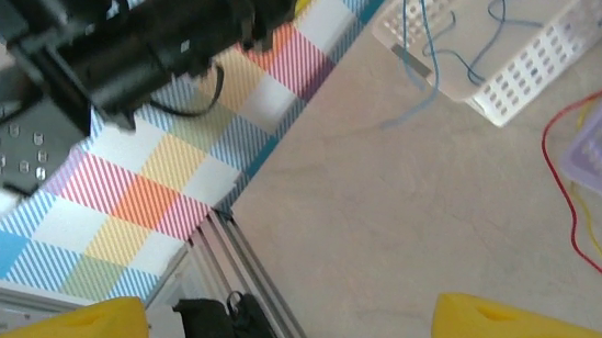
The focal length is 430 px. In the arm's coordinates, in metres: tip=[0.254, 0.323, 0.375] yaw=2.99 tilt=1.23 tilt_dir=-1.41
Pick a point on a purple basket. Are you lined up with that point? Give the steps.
Purple basket: at (599, 159)
Where the gripper would land if it went straight down: below the picture
Offset right in the picture ~ 0.071 m
Offset up in the picture ~ 0.181 m
Picture right, in the arm's axes = (cos(yaw), sin(yaw)) = (cos(2.99), sin(2.99)) = (-0.989, 0.151)
Picture up, in the arm's axes = (-sin(yaw), cos(yaw)) = (-0.151, -0.989)
Move = offset right * picture right + offset up * picture up = 0.071 * (-0.989, 0.151) + 0.181 * (-0.151, -0.989) = (-0.098, -0.168) m
Target = tip + move = (0.254, 0.323) + (-0.098, -0.168) = (0.156, 0.155) m
Distance to move = sqrt((-0.098)**2 + (-0.168)**2) = 0.194 m
Lined up (within 0.02 m)? 0.194 >= 0.02, so no
